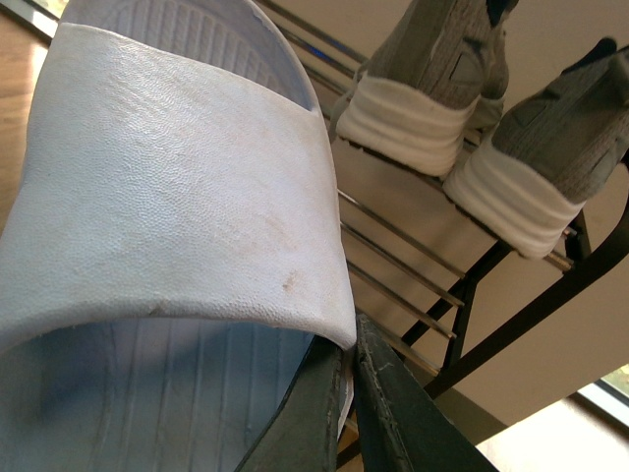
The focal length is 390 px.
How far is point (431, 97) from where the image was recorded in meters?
0.239

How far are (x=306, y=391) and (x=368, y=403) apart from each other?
14mm

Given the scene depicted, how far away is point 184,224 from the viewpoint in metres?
0.070

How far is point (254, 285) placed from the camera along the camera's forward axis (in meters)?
0.071

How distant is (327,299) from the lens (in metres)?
0.082

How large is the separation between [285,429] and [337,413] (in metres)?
0.010

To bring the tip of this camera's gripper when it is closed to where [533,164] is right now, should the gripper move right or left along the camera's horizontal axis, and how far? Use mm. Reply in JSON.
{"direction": "right", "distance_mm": 124}

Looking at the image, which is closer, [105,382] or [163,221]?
[163,221]

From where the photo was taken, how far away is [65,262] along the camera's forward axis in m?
0.063

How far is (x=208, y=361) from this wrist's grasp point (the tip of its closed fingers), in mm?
52

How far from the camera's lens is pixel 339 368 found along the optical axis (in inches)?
3.03

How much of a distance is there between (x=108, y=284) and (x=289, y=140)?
5.8cm

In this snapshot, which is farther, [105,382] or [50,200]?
[105,382]

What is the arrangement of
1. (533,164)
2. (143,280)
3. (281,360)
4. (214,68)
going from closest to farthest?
1. (143,280)
2. (214,68)
3. (281,360)
4. (533,164)

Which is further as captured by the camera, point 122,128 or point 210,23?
point 210,23

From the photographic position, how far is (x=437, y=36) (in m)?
0.223

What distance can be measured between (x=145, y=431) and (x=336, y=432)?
78 millimetres

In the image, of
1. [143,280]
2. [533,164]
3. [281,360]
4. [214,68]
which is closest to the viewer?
[143,280]

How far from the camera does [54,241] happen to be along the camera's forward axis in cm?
6.6

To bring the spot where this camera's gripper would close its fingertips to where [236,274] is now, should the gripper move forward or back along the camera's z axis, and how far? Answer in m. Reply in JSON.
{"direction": "back", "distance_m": 0.031}

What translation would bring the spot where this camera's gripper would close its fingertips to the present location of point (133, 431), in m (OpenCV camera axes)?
(-0.062, 0.034, 0.014)

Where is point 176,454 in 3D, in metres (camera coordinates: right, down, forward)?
(-0.040, 0.062, 0.112)

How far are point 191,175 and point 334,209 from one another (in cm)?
4.5

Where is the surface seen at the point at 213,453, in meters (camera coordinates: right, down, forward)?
(-0.029, 0.061, 0.112)

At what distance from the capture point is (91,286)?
61 mm

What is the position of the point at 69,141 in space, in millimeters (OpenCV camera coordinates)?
(-48, -20, 76)
